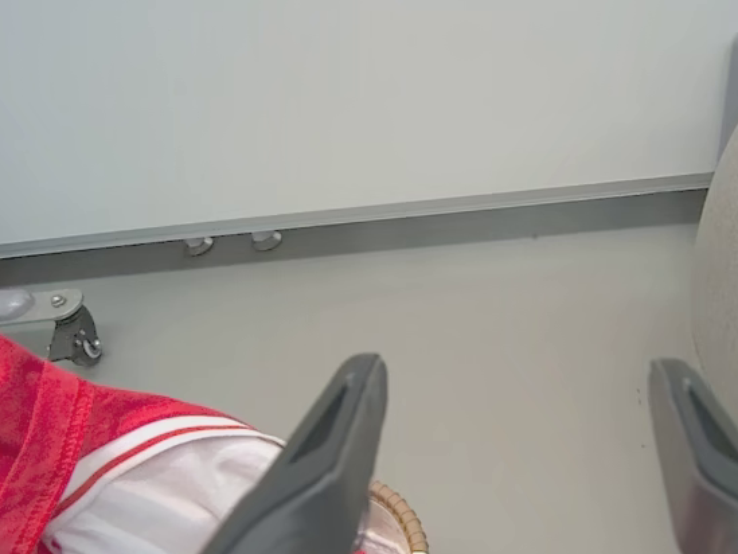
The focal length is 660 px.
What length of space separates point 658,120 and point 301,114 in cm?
36.9

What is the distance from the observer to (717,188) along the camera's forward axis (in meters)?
0.406

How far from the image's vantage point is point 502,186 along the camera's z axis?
2.399 ft

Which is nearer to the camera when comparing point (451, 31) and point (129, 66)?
point (451, 31)

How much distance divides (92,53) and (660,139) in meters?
0.575

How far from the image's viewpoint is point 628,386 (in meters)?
0.583

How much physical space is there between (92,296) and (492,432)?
56.9 centimetres

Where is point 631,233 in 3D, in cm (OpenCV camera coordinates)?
(30.9, -5.3, 74.4)

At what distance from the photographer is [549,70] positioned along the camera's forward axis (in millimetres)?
639

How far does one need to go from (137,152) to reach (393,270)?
30.3cm

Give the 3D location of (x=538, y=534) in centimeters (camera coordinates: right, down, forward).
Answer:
(13.4, 20.7, 50.2)

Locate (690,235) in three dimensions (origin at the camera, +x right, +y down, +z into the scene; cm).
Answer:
(37.0, -4.9, 71.5)

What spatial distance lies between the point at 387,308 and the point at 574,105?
11.70 inches

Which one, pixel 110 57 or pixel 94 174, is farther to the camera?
pixel 94 174

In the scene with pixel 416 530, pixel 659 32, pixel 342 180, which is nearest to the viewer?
pixel 416 530

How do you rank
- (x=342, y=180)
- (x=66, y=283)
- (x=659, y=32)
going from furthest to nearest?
(x=66, y=283), (x=342, y=180), (x=659, y=32)

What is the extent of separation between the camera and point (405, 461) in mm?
587

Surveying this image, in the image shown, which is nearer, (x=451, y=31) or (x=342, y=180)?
(x=451, y=31)

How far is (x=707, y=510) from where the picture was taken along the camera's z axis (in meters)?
0.073

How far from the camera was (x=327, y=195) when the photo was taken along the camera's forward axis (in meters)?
0.773

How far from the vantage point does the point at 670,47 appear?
0.604m

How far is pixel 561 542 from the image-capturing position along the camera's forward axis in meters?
0.491

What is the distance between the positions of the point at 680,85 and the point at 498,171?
207 mm
